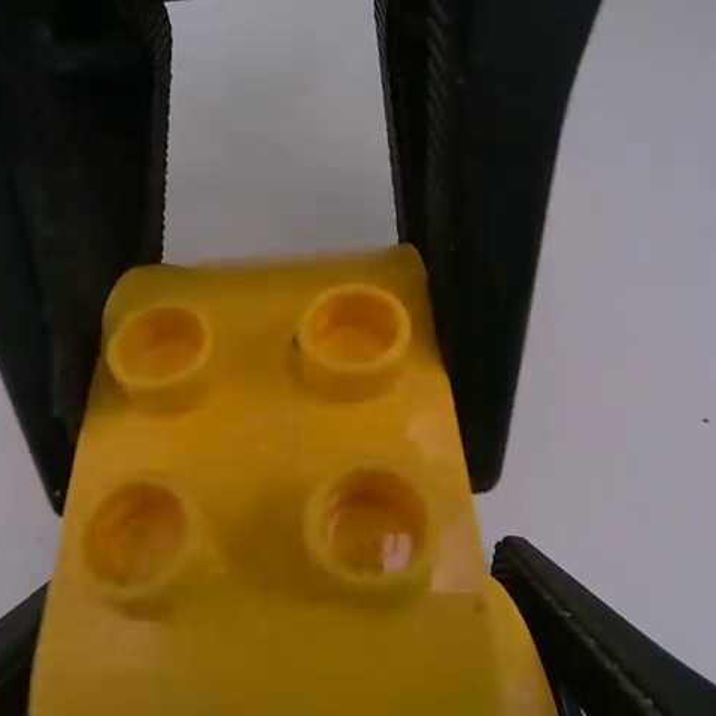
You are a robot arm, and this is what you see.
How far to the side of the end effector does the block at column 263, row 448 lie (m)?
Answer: left 0.004
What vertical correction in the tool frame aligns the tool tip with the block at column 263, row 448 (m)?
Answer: up 0.041
